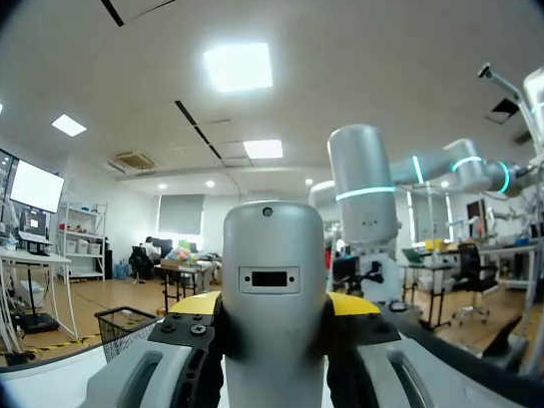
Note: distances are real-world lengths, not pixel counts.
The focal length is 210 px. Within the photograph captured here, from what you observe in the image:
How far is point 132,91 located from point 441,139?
4.655 m

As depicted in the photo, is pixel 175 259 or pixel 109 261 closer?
pixel 175 259

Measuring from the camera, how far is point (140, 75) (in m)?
1.633

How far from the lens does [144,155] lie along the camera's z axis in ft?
11.412

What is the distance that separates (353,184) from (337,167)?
42mm

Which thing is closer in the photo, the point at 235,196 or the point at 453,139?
the point at 453,139

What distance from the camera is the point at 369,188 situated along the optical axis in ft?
0.933

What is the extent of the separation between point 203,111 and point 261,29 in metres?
1.391

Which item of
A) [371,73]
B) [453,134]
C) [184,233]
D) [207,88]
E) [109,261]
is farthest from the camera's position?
[184,233]

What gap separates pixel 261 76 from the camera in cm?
182.6

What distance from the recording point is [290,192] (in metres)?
5.565

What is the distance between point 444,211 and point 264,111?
5416 millimetres

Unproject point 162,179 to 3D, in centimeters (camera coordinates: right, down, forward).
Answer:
(-259.7, -58.8, 450.4)

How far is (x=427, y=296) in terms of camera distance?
2.469 meters

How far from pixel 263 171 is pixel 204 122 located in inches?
71.26

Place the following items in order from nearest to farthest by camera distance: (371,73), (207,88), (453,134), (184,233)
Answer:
(371,73) < (207,88) < (453,134) < (184,233)

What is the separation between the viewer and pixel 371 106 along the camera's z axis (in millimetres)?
2265

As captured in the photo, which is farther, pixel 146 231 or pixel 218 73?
pixel 146 231

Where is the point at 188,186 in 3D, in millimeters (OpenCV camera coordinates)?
(-2133, -455, 5078)

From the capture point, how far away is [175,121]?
8.465ft

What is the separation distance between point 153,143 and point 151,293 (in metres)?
2.749

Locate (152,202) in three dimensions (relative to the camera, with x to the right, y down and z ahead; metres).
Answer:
(-3.623, -0.061, 5.674)

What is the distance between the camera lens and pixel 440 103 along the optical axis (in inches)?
73.47
